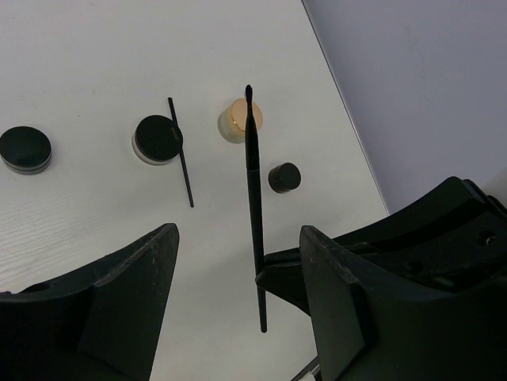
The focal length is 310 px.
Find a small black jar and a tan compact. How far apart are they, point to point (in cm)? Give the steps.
Small black jar: at (284, 177), depth: about 49.1 cm
Tan compact: at (239, 121), depth: about 44.7 cm
Difference across the image: about 10.5 cm
Depth difference = 49.1 - 44.7 = 4.4 cm
Straight-line distance = sqrt(difference across the image^2 + depth difference^2) = sqrt(10.5^2 + 4.4^2) = 11.4 cm
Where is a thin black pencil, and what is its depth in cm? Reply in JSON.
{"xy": [181, 152], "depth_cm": 43.7}
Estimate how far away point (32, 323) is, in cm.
5.2
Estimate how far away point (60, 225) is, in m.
0.344
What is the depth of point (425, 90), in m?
0.585
